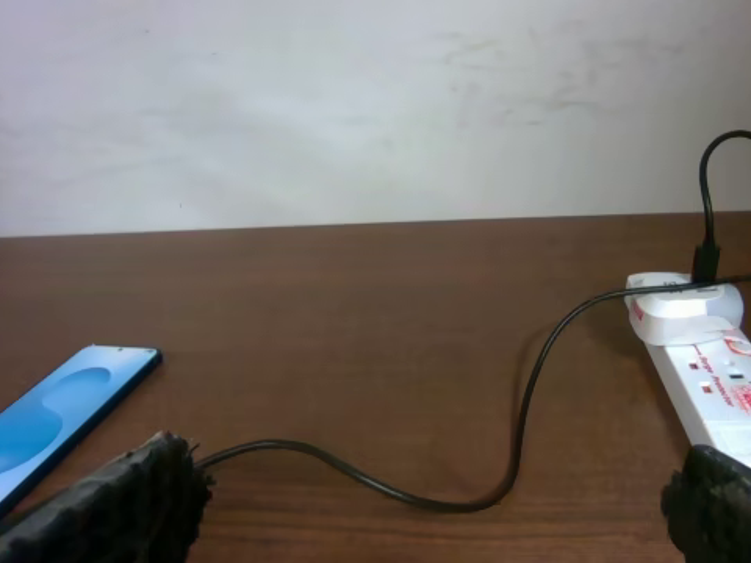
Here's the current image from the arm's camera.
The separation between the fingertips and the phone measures 36 centimeters.
